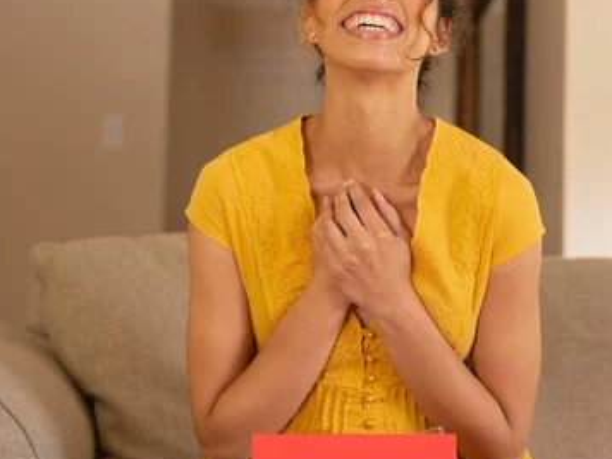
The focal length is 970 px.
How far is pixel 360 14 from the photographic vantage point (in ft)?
2.88

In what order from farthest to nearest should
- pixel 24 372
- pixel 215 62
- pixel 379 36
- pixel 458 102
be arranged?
pixel 215 62 > pixel 458 102 > pixel 24 372 > pixel 379 36

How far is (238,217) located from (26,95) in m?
3.02

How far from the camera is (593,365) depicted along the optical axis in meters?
1.41

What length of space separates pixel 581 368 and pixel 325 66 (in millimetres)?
695

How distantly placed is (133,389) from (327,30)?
636 millimetres

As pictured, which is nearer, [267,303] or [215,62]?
[267,303]

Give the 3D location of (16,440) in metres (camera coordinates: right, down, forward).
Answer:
(-0.31, 0.23, 1.07)

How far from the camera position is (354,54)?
0.87m

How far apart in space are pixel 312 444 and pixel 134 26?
3.28 metres

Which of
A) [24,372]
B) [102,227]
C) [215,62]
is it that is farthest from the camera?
[215,62]

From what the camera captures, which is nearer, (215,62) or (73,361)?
(73,361)

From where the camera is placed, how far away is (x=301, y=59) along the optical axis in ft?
19.3

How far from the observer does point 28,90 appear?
3.76 m

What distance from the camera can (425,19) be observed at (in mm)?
901

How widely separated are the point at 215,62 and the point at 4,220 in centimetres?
232

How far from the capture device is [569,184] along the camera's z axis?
8.64 feet

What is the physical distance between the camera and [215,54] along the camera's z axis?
5767 mm

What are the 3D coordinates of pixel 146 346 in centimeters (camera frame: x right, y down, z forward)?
(-22, 16, 134)

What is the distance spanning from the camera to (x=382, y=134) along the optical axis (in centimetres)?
94

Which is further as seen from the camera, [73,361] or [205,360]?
[73,361]

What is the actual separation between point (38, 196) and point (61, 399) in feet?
8.67

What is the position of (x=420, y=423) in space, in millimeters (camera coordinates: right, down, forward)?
(108, 183, 922)
